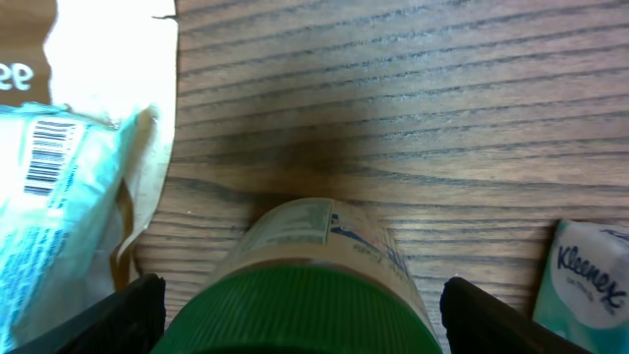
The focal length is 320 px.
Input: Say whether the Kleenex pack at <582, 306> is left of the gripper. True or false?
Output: false
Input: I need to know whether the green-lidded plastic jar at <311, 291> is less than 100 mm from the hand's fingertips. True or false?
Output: true
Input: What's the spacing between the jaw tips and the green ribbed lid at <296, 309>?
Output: about 1.8 in
